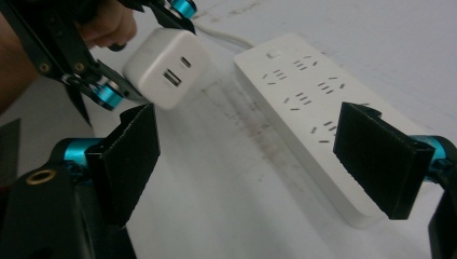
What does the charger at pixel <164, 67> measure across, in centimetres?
4.6
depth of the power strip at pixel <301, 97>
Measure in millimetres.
225
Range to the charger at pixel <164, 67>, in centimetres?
13.6
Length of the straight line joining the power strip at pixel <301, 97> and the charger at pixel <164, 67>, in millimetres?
139
